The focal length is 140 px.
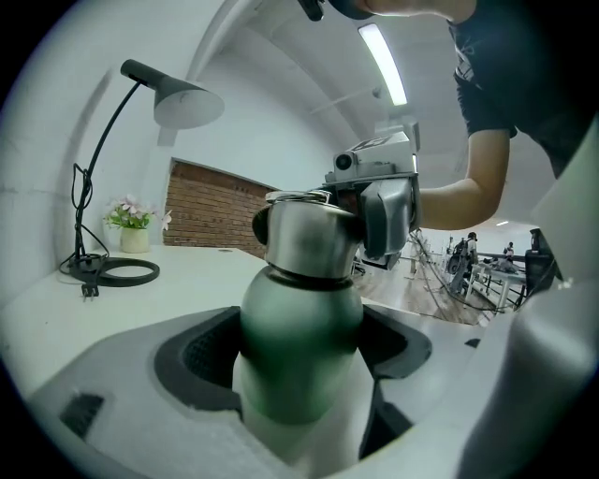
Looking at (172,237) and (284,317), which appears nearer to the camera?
(284,317)

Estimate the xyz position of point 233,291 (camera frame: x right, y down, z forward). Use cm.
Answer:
(-12.9, 10.7, 25.7)

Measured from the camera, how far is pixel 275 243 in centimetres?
8.0

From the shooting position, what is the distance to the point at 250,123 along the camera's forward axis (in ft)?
4.681

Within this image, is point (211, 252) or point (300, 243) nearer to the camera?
point (300, 243)

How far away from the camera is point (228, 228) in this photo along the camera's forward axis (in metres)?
1.635

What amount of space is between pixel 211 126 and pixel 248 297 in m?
1.843

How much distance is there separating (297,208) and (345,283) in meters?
0.054

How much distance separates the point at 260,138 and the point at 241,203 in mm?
886

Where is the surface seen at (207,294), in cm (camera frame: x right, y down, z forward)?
(-16.6, 10.3, 22.2)

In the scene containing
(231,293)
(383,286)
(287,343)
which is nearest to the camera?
(287,343)

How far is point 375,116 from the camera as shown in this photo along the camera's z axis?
2.030m

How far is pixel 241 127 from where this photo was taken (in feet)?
4.467

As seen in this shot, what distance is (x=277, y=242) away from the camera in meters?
0.078

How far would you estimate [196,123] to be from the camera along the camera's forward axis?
0.249m

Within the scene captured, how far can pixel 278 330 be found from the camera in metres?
0.066

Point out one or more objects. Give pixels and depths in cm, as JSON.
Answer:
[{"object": "bottle", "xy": [302, 308], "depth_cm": 6.8}]

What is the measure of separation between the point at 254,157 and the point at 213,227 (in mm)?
988
